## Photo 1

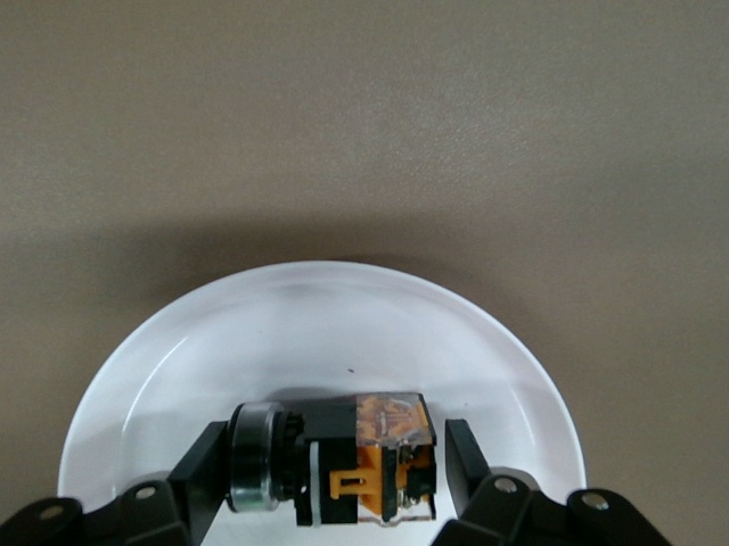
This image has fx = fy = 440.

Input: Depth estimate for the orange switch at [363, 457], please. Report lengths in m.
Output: 0.13 m
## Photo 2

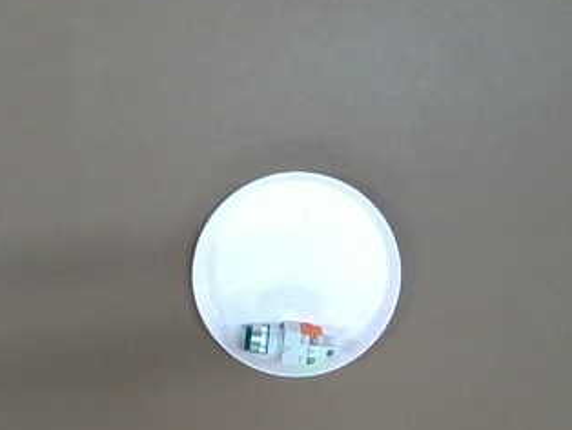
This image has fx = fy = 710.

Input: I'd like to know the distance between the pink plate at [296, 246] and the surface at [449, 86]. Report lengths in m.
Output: 0.19 m
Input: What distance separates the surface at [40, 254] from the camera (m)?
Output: 0.63 m
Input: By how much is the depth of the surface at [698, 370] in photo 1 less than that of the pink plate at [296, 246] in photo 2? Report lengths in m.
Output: 0.47 m
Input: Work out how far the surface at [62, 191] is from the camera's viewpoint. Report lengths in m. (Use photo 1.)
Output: 0.15 m
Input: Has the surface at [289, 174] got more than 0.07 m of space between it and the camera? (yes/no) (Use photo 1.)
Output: Yes
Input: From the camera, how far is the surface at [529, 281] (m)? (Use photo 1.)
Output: 0.16 m
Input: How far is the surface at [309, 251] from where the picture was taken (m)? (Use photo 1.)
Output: 0.16 m
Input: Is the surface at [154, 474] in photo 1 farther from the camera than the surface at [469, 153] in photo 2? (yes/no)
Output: No
